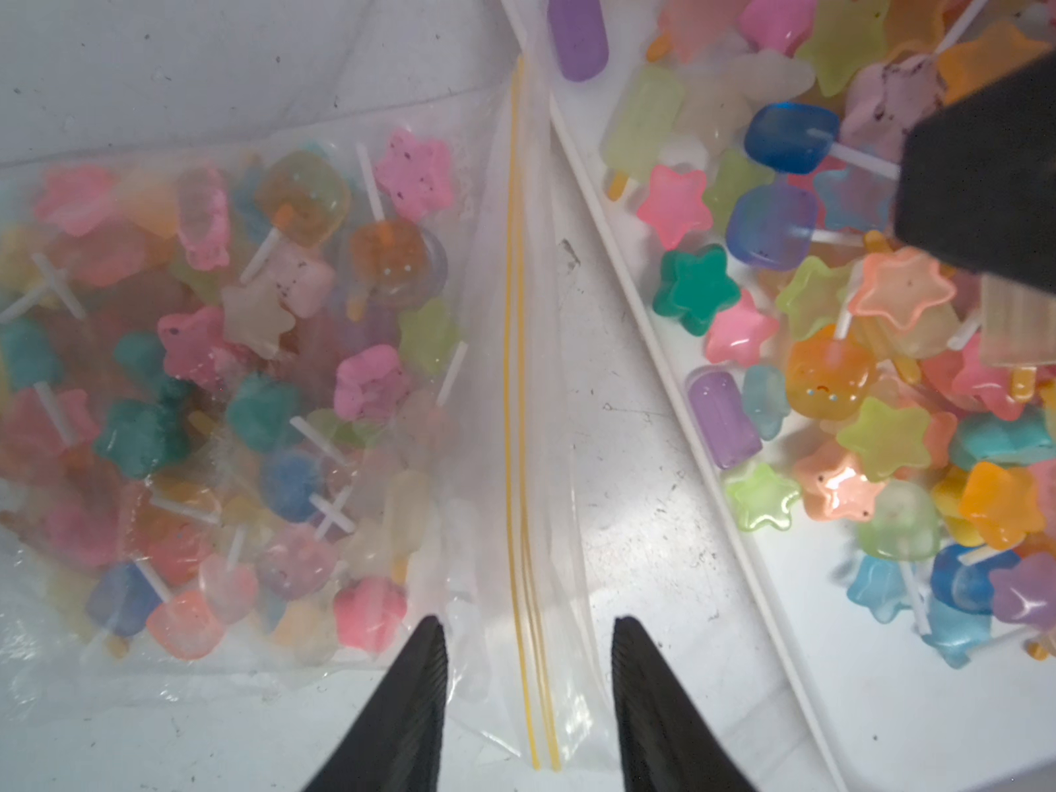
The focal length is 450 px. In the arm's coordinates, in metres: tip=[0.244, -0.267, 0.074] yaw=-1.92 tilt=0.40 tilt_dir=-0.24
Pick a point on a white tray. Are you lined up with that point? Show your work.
White tray: at (905, 687)
Going straight down, the gripper lands at: (544, 538)
Error right in the image ~ 0.119 m
Error up in the image ~ -0.046 m
Image right, in the arm's axes = (cos(yaw), sin(yaw)) = (cos(-1.92), sin(-1.92)) = (-0.342, -0.940)
Image up, in the arm's axes = (-sin(yaw), cos(yaw)) = (0.940, -0.342)
Move = error right * image right + error up * image up = 0.119 * (-0.342, -0.940) + (-0.046) * (0.940, -0.342) = (-0.084, -0.096) m
New position = tip + move = (0.244, -0.267) + (-0.084, -0.096) = (0.160, -0.363) m
Length of the move = sqrt((-0.084)**2 + (-0.096)**2) = 0.128 m
Lined up (within 0.02 m)? 0.128 >= 0.02, so no
